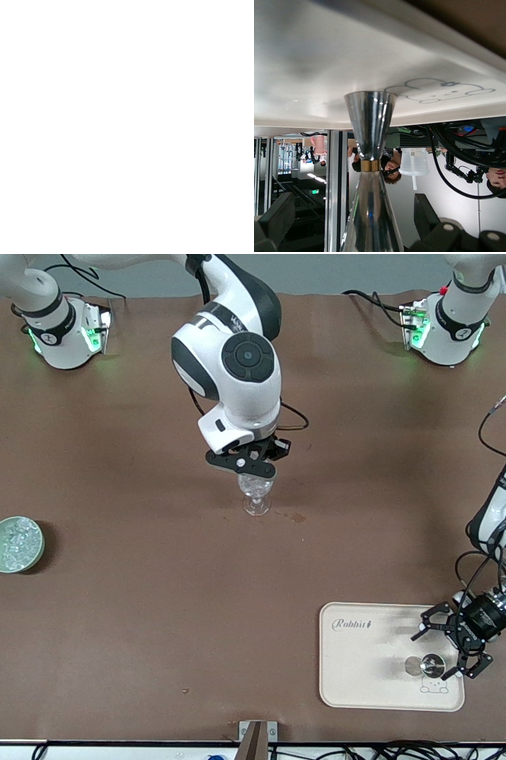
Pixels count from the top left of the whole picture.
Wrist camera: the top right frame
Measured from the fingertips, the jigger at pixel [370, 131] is 6.4 centimetres away.
